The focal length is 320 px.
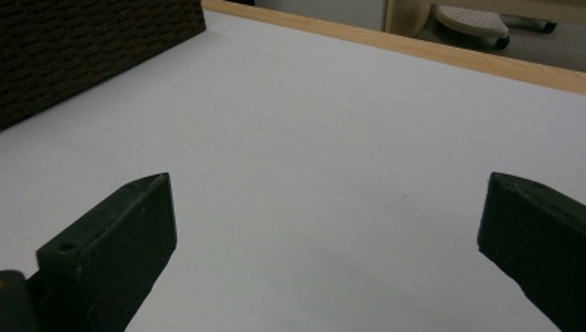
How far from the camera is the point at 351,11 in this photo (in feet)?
4.855

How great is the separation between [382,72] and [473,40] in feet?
5.124

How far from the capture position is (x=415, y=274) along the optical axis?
0.205m

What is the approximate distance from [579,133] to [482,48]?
1.537 meters

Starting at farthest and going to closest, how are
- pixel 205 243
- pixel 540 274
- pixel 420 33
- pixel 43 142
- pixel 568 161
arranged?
pixel 420 33
pixel 43 142
pixel 568 161
pixel 205 243
pixel 540 274

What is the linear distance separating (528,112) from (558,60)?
151.3 centimetres

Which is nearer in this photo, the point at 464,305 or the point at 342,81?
the point at 464,305

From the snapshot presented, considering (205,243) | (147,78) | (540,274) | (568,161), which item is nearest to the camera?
(540,274)

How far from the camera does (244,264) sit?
0.220 meters

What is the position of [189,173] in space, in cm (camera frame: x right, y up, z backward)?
(-9.1, -0.7, -28.6)

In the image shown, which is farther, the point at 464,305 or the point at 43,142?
the point at 43,142

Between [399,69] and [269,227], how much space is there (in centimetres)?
26.0

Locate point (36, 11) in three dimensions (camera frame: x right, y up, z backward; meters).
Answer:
(-0.268, 0.162, -0.337)

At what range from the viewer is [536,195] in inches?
3.00

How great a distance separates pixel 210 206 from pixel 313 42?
0.979 ft

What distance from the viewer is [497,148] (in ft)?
0.915

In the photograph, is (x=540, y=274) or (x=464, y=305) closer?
(x=540, y=274)

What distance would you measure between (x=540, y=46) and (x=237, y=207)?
1844mm

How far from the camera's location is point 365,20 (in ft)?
4.814

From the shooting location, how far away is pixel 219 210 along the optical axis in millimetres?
254

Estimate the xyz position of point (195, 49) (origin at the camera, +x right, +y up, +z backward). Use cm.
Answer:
(-14.1, 16.8, -46.7)

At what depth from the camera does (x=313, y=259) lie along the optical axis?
0.218 meters

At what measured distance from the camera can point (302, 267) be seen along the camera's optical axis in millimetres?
215
